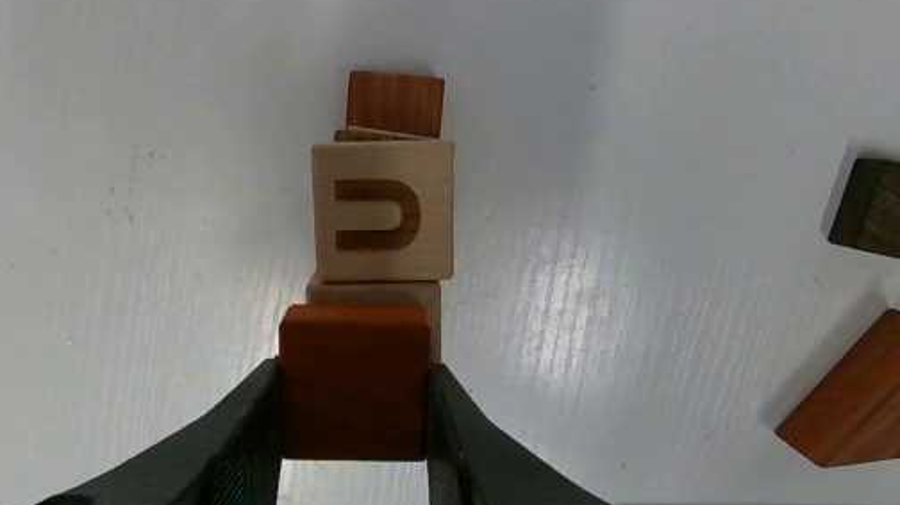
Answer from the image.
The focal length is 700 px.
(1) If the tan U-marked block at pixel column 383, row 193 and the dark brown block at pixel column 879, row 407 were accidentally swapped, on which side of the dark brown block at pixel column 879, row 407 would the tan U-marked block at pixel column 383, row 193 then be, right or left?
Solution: right
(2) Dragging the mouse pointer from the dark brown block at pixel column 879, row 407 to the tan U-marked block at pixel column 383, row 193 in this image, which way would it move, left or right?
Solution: left
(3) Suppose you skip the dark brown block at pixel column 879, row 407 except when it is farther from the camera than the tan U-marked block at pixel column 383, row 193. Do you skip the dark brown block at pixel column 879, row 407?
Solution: no
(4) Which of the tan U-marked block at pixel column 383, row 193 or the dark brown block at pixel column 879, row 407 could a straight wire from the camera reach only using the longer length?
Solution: the dark brown block
